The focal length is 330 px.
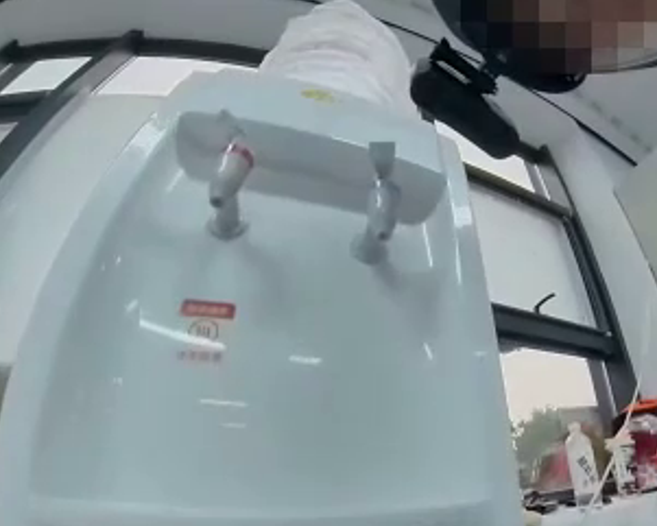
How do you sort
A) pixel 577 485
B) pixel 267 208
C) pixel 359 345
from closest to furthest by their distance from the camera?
1. pixel 359 345
2. pixel 267 208
3. pixel 577 485

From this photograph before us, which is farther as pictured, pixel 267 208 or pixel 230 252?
pixel 267 208

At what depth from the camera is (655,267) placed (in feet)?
3.255

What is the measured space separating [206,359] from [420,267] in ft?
0.573

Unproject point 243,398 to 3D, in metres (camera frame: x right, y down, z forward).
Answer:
(-0.052, 0.073, 0.183)

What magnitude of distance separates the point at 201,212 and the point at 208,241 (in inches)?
1.15

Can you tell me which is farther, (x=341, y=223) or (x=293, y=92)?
(x=293, y=92)

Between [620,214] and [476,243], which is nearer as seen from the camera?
[476,243]

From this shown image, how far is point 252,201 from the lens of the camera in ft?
0.935

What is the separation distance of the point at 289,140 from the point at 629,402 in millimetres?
1499

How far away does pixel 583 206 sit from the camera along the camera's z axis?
5.076 feet

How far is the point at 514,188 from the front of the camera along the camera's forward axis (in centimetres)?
154.0

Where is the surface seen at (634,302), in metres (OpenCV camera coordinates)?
(1.317, 0.077, 1.053)

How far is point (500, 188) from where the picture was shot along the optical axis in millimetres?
1530

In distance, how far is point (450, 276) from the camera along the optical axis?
0.827 feet

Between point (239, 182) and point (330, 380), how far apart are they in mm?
142

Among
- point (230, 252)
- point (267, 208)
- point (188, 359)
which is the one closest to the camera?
point (188, 359)

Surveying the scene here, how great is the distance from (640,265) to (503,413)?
5.065 feet

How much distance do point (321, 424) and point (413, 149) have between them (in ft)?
0.860

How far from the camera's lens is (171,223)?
10.05 inches

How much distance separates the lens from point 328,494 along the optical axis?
0.152 metres

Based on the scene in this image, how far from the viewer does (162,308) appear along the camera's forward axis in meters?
0.213

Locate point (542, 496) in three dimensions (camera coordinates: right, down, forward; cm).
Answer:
(56.9, 63.1, 61.4)
